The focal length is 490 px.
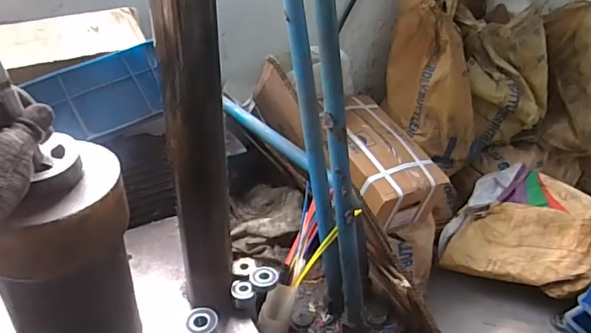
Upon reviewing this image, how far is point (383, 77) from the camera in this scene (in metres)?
1.457

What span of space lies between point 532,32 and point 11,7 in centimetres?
126.9

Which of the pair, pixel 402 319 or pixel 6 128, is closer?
pixel 6 128

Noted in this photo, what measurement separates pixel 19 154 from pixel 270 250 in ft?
1.708

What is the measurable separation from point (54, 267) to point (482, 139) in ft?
4.245

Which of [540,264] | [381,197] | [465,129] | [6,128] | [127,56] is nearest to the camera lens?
[6,128]

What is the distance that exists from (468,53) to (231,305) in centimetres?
107.0

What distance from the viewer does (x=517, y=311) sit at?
1.287m

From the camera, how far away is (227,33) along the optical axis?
122.8 cm

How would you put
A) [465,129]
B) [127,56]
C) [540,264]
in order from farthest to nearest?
[465,129], [540,264], [127,56]

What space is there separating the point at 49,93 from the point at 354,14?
87.2cm

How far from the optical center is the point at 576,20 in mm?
1430

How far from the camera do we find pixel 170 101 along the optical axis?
53.0 centimetres

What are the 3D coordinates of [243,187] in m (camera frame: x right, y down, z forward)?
(-0.120, 0.047, 1.168)

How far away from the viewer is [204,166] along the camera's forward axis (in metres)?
0.574

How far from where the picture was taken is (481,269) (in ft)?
4.247

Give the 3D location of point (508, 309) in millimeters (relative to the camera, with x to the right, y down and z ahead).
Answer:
(568, 381, 1297)

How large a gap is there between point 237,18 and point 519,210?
3.039 ft

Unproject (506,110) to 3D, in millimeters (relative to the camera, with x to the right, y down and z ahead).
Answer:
(629, -165, 1430)

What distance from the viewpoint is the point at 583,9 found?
55.29 inches

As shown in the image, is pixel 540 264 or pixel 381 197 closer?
pixel 381 197

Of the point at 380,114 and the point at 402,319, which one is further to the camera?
the point at 380,114

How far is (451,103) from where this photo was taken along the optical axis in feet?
4.408
